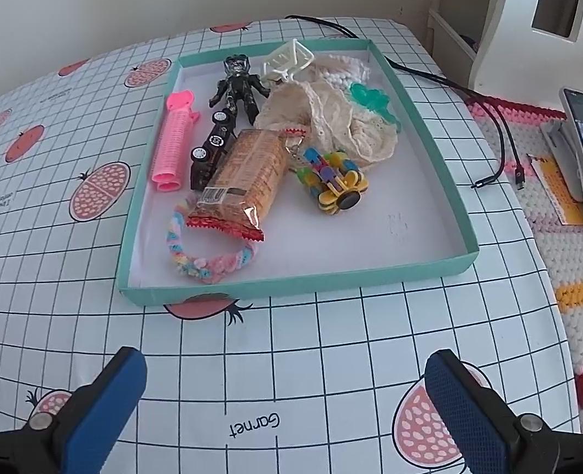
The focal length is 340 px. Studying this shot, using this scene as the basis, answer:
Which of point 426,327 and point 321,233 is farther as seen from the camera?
point 321,233

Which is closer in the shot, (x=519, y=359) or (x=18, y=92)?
(x=519, y=359)

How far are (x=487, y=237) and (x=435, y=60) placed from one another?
1.488 feet

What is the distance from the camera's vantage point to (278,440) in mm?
164

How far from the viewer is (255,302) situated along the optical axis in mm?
210

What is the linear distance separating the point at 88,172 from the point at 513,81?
46.7 centimetres

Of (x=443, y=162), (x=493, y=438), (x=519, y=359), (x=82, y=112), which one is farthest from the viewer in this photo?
(x=82, y=112)

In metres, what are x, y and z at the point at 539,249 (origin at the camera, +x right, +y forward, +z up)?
(0.203, 0.221, -0.008)

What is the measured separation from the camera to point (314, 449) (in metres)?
0.16

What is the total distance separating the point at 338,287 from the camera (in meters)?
0.21

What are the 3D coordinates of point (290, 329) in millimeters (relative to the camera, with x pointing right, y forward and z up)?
(0, 200, -56)

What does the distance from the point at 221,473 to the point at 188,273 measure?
0.13 m

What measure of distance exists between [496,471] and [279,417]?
0.455 feet

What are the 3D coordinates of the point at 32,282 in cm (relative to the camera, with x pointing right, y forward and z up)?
(-22.3, 22.5, -3.6)

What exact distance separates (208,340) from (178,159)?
14.4 centimetres

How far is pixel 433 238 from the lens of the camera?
0.739 ft

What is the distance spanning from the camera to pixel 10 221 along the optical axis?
264mm

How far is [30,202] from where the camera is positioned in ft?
0.90

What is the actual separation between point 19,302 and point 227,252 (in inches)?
7.65

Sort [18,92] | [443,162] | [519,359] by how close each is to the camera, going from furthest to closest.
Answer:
[18,92] → [443,162] → [519,359]

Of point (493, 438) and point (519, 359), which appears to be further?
point (519, 359)

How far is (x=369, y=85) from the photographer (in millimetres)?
322

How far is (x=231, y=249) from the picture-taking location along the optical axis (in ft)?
0.75
